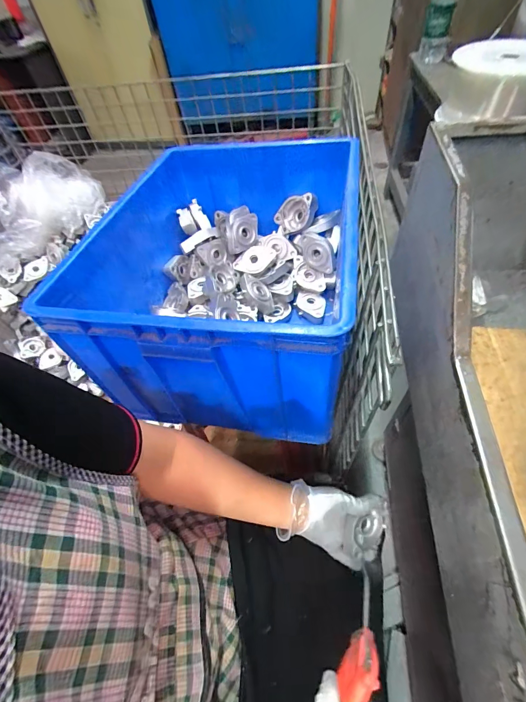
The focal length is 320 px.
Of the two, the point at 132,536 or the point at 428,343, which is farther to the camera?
the point at 428,343

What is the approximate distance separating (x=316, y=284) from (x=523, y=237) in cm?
37.7

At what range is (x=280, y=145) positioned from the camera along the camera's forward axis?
667 millimetres

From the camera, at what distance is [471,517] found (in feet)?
0.94

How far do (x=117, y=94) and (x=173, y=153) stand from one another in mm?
523

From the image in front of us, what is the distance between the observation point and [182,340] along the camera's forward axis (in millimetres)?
387

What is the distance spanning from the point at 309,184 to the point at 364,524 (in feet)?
2.39

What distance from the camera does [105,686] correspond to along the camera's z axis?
0.658 feet

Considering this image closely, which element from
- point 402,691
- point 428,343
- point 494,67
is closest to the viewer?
point 428,343

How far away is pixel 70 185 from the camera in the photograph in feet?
3.73

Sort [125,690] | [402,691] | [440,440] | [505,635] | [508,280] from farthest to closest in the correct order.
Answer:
1. [402,691]
2. [508,280]
3. [440,440]
4. [505,635]
5. [125,690]

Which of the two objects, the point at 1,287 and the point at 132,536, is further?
the point at 1,287

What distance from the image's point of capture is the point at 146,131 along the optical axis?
3.523 feet

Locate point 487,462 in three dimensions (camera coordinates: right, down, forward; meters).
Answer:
(0.191, 0.095, 0.273)

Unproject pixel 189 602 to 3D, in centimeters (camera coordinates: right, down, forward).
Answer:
(-8.3, 28.4, 36.4)

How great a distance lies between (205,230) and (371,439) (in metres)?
0.92

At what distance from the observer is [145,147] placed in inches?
44.26

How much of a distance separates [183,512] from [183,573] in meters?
0.10

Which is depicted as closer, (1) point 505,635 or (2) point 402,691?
(1) point 505,635

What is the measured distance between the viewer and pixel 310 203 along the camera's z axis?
67.9cm

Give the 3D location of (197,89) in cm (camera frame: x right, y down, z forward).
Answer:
(-19.0, -76.0, 93.9)

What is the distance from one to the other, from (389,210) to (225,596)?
2226 mm

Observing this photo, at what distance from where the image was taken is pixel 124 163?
1.17 m
